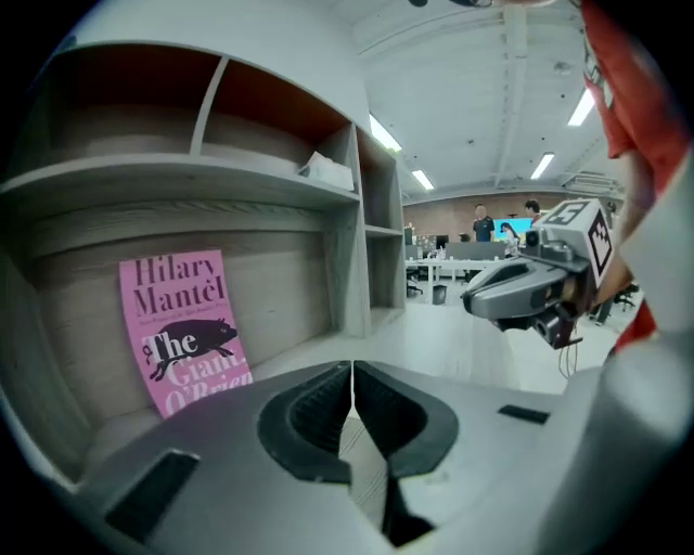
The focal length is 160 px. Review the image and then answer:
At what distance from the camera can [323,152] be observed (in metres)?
0.381

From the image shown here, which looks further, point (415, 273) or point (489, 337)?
point (415, 273)

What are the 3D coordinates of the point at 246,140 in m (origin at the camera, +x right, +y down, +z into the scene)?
(-0.218, -0.294, 0.251)

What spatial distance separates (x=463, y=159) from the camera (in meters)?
2.424

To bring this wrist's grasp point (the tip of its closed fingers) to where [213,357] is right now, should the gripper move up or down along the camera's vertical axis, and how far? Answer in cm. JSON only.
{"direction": "down", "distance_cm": 6.8}

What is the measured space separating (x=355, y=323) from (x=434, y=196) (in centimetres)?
472.9

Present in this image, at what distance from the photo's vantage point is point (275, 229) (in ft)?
1.055

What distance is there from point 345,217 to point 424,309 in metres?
0.425

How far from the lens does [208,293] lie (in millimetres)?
206

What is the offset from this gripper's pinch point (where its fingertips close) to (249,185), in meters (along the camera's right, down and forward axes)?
(-0.156, -0.192, 0.093)

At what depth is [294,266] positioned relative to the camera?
37.7 cm

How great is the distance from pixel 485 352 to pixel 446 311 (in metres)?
0.250

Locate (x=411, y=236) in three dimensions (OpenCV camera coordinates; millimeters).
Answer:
(944, -627, 2346)

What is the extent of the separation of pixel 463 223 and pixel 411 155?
2.240 meters

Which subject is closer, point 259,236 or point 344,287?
point 259,236

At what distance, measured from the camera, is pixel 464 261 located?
183.1 centimetres

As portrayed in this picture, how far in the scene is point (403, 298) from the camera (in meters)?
0.588

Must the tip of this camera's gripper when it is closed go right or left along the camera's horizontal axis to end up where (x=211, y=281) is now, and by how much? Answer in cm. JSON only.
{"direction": "left", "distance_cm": 22.3}

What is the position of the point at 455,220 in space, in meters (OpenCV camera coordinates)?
(2.783, -1.505, 3.691)

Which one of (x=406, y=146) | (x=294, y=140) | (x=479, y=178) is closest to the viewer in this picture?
(x=294, y=140)

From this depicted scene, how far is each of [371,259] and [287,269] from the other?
1.150 feet

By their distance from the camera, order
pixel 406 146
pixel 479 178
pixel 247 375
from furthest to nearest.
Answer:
pixel 479 178 → pixel 406 146 → pixel 247 375

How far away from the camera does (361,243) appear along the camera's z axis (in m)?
0.361

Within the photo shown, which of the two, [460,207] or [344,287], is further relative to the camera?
[460,207]

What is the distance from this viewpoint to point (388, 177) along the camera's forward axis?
0.530 meters

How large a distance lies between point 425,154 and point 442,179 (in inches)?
48.12

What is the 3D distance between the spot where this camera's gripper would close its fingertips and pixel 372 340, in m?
0.298
